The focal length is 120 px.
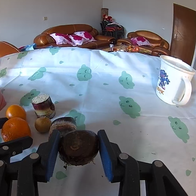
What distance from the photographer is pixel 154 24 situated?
3.040 m

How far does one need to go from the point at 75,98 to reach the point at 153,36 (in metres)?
3.725

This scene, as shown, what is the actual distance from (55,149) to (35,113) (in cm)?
12.9

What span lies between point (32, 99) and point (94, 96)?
126 millimetres

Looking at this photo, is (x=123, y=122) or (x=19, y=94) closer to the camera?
(x=123, y=122)

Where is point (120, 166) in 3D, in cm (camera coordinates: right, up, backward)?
(1.7, -4.5, -7.0)

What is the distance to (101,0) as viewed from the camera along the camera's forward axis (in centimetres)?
343.0

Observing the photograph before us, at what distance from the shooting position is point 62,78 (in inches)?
12.48

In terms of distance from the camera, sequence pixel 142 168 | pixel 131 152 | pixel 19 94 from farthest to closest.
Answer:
1. pixel 19 94
2. pixel 131 152
3. pixel 142 168

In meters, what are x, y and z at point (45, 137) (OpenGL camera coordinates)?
(-0.079, -0.060, -0.164)

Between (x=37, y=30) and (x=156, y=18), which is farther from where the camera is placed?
(x=156, y=18)

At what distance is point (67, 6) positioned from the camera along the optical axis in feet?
8.333

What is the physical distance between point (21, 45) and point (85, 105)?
8.693 ft

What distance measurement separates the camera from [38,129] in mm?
162

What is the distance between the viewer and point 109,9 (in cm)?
354.8

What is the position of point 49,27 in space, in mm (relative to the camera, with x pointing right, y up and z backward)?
(-1099, 1759, -2411)

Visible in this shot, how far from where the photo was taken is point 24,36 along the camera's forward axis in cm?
199.1

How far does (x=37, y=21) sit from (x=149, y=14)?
3329 mm

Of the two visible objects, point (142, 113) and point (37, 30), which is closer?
point (142, 113)

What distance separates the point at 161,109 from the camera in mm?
238

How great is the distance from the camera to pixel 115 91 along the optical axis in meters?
0.280

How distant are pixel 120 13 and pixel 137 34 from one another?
1092mm

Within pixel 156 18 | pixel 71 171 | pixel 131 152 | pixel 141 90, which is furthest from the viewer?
pixel 156 18
